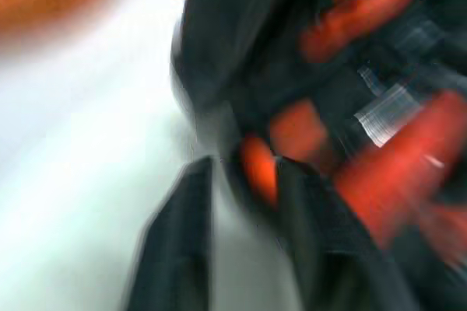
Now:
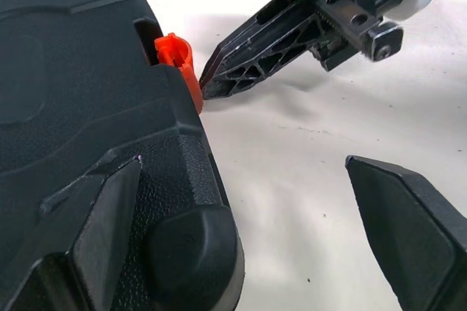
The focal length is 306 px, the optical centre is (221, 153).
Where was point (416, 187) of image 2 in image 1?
on the gripper
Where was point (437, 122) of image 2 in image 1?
out of view
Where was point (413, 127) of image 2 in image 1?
out of view
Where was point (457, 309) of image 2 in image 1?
on the gripper
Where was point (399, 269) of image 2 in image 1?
on the gripper
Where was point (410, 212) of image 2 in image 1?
on the gripper
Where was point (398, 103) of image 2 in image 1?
out of view
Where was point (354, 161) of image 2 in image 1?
on the gripper
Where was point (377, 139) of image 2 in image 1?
out of view
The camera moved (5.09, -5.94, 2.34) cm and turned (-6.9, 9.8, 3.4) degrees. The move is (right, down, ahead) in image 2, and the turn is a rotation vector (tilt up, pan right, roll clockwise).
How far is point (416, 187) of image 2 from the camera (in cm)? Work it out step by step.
Match in image 1: it moves with the camera, so can't triangulate
Depth by eye ≈ 7.3 cm
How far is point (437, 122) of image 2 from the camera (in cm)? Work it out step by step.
Match in image 1: out of view, so can't triangulate
Depth by eye ≈ 19.0 cm
